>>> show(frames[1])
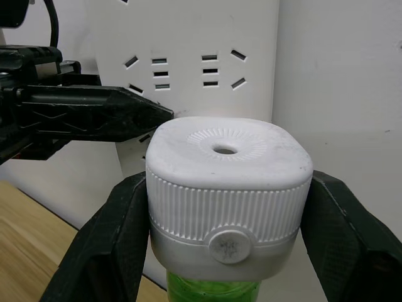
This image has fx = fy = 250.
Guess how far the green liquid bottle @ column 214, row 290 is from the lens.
3.6 inches
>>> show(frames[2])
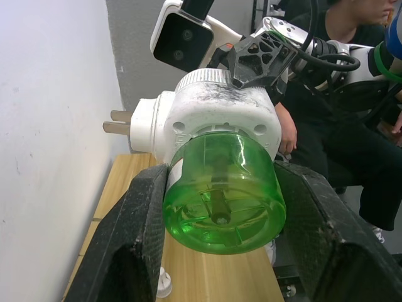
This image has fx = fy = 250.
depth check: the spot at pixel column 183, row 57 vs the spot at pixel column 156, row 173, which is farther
the spot at pixel column 183, row 57
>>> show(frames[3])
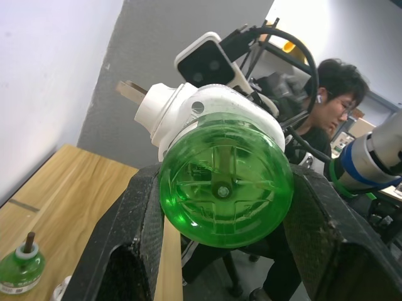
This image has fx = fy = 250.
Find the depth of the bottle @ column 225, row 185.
3.2 inches
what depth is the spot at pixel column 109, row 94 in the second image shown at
24.8 inches
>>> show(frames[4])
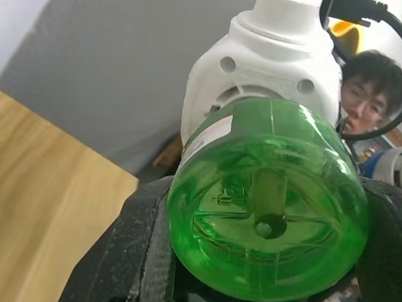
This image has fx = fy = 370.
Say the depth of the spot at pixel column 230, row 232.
3.5 inches
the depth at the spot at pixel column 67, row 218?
18.8 inches
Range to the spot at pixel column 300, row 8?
4.5 inches
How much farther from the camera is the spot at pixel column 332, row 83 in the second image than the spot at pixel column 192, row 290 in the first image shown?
7.7 inches
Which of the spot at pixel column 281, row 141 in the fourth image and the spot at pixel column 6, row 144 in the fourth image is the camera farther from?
the spot at pixel column 6, row 144 in the fourth image
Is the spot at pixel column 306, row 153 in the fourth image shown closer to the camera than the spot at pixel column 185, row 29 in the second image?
yes
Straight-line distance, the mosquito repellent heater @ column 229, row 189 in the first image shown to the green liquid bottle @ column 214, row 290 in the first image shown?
1.9 inches
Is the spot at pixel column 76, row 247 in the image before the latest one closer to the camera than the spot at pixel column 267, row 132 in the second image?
no
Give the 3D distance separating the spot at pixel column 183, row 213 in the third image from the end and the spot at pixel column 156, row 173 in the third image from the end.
0.6 inches
